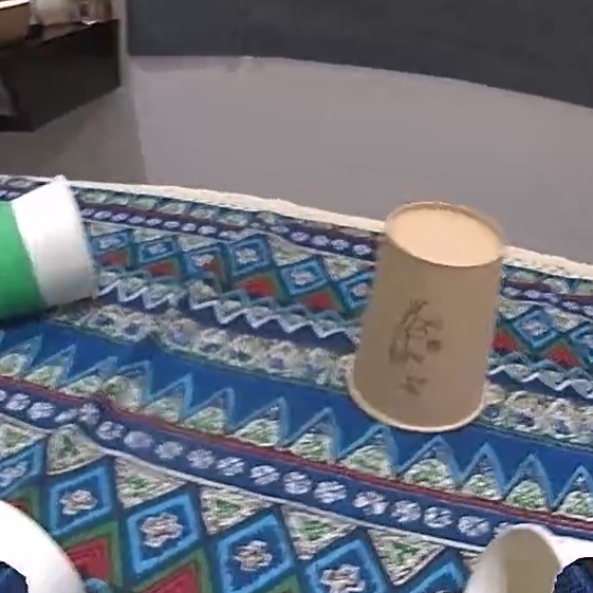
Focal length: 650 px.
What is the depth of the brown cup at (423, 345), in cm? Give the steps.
Real span ≈ 10.2 cm
Endpoints: (409, 430), (447, 204)
Apparent span = √((447 - 409)² + (430 - 204)²) = 229 px
Distance from the camera = focal length · real span / apparent span = 650 · 10.2 / 229 = 29.0 cm
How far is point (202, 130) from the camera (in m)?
1.116
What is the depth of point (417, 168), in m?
1.053
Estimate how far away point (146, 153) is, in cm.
117.6
